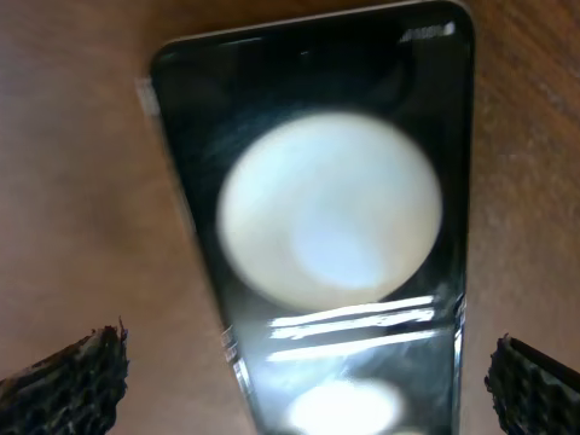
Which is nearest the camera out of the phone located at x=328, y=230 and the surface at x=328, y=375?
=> The phone located at x=328, y=230
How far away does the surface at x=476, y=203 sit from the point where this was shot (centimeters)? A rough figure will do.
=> 11 centimeters
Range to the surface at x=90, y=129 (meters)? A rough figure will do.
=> 0.10 meters
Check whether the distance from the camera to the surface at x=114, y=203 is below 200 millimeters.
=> Yes
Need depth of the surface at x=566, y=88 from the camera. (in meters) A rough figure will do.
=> 0.09 meters
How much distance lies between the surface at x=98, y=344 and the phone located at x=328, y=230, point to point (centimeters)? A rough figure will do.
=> 6 centimeters
